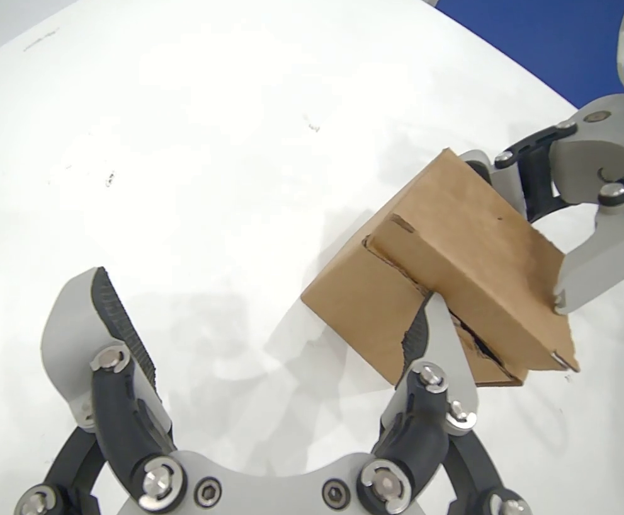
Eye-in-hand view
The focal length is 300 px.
checking depth order, the point at (247, 135) or the point at (54, 484) nearer the camera?
the point at (54, 484)
Need to know how much deeper the point at (240, 77) is than the point at (49, 431).
roughly 13.6 cm
Give the depth of the point at (112, 249) relative to the camera.
roughly 16.2 cm
hey which is further back, the point at (398, 78) or the point at (0, 171)
the point at (398, 78)
what is distance between the point at (0, 171) and the point at (54, 484)
roughly 19.6 cm
